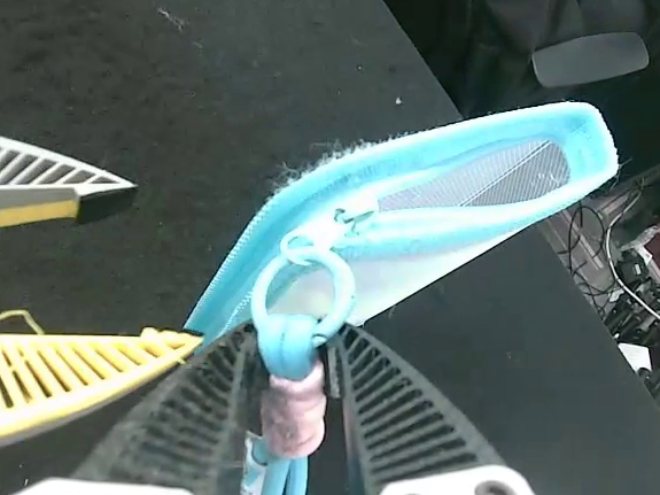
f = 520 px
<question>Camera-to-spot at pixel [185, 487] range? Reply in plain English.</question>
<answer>It's 7.9 cm away.</answer>
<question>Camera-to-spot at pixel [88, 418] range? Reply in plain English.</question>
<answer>It's 28.0 cm away.</answer>
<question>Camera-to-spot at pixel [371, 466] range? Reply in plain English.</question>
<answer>It's 8.4 cm away.</answer>
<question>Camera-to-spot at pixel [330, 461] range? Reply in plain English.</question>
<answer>It's 31.8 cm away.</answer>
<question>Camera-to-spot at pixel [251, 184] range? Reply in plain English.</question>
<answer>It's 36.2 cm away.</answer>
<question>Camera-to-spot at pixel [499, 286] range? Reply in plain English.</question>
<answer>It's 42.0 cm away.</answer>
